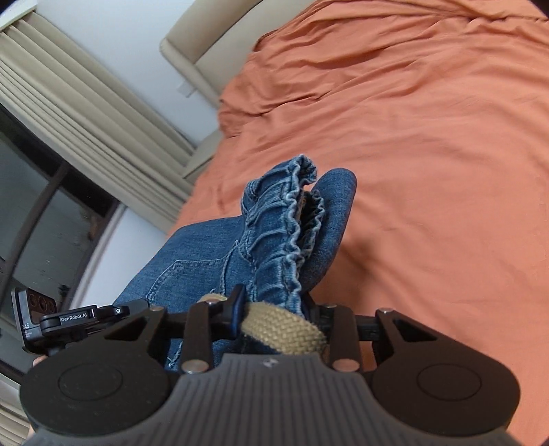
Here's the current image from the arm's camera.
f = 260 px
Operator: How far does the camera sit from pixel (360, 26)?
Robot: 48.5 centimeters
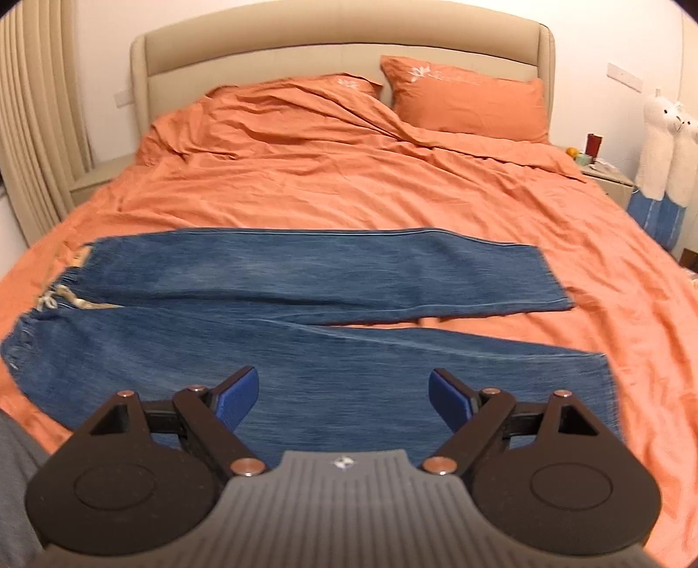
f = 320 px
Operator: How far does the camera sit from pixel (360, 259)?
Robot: 51.8 centimeters
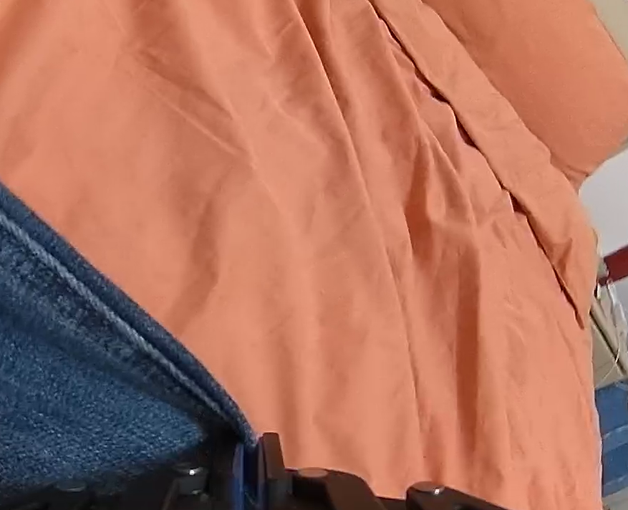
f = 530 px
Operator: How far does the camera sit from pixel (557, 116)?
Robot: 73.7 centimeters
